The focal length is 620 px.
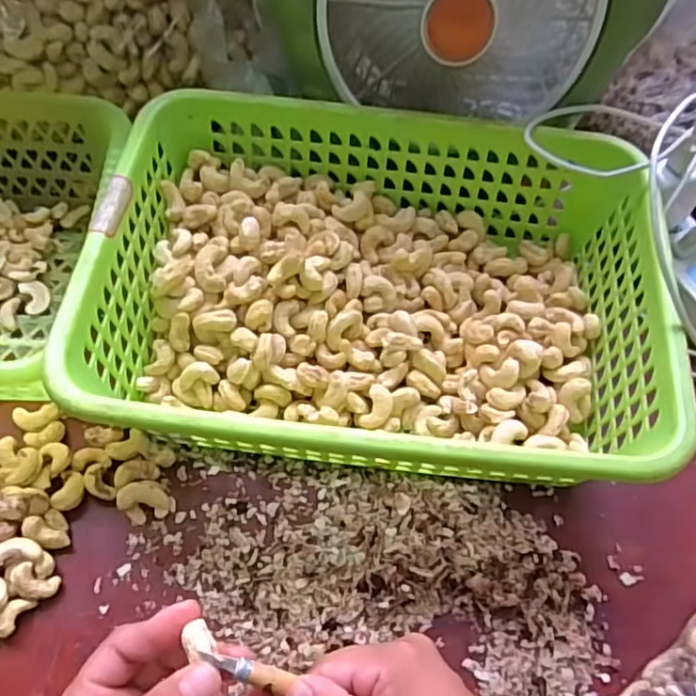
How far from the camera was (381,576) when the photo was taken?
0.348 meters

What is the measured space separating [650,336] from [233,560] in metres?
0.284

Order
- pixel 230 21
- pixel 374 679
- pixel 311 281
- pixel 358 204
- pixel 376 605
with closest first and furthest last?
pixel 374 679 → pixel 376 605 → pixel 311 281 → pixel 358 204 → pixel 230 21

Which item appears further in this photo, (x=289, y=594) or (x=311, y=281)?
(x=311, y=281)

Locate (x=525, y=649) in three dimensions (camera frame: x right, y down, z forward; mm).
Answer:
(103, 177, 338)

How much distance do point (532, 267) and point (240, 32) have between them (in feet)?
0.964

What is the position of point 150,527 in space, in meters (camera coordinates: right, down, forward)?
(-0.123, 0.114, 0.372)

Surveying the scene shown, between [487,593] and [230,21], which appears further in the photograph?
[230,21]

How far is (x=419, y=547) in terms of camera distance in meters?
0.360

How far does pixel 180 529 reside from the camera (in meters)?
0.371

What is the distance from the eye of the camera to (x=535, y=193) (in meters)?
0.487

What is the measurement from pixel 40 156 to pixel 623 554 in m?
0.503

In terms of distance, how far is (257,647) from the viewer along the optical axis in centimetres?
33.0

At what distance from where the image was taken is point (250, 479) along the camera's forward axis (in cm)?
39.4

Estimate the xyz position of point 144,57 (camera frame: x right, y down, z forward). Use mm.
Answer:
(-156, -215, 513)

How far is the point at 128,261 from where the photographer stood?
40.9cm

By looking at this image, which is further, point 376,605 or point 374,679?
point 376,605

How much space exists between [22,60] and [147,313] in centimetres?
20.6

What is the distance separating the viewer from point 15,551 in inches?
13.48

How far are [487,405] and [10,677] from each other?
0.323 m

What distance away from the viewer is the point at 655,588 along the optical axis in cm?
36.9

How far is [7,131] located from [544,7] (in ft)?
1.376

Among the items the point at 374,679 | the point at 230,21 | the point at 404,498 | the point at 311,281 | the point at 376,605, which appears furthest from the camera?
the point at 230,21
